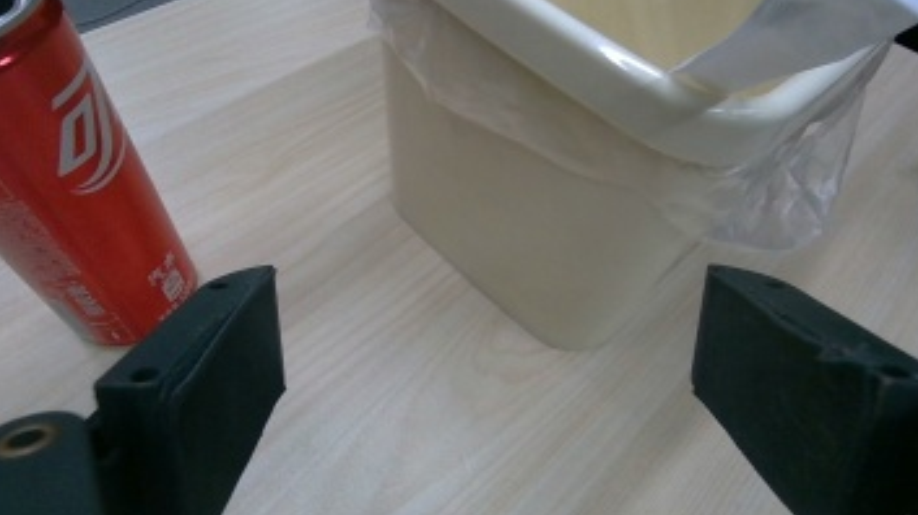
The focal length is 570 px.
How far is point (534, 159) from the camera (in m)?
0.189
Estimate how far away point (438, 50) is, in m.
0.184
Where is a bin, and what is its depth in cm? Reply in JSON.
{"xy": [576, 162], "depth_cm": 17.4}
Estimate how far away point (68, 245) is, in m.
0.186
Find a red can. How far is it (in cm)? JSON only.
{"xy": [11, 139], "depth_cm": 15.0}
